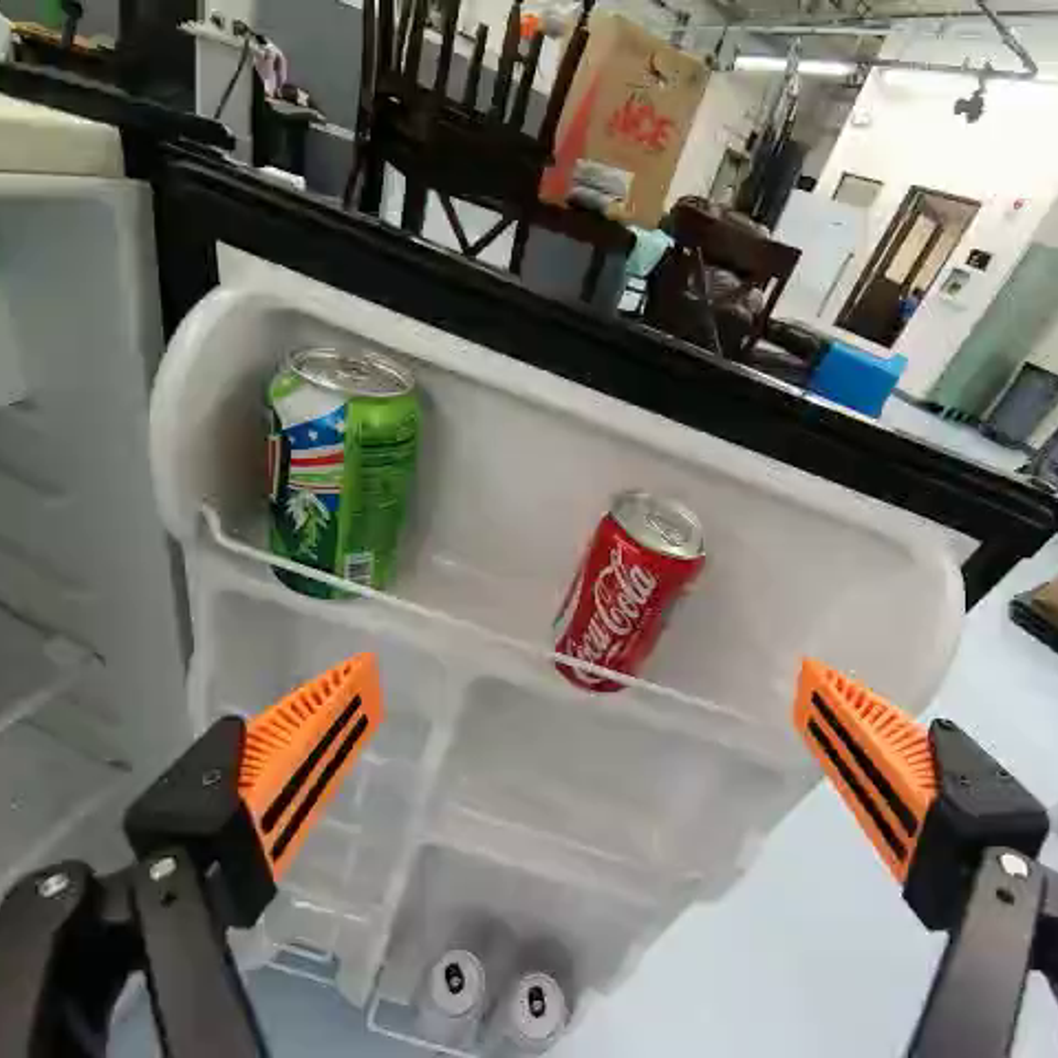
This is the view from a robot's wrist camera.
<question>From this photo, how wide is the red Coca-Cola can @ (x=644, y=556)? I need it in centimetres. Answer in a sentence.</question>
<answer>Measured across, the red Coca-Cola can @ (x=644, y=556) comes to 4.7 centimetres.</answer>
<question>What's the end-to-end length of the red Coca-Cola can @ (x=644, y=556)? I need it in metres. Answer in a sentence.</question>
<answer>Physically, the red Coca-Cola can @ (x=644, y=556) is about 0.094 metres in length.</answer>
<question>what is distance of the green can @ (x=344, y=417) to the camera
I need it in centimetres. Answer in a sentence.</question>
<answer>Relative to the camera, the green can @ (x=344, y=417) sits at a depth of 22.2 centimetres.</answer>
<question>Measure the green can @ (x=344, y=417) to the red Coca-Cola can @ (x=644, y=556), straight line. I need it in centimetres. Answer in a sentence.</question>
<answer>The green can @ (x=344, y=417) and the red Coca-Cola can @ (x=644, y=556) are 14.2 centimetres apart.</answer>
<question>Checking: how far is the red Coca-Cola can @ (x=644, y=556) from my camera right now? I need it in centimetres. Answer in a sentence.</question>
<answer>Along the camera's viewing axis, the red Coca-Cola can @ (x=644, y=556) is 24.1 centimetres out.</answer>
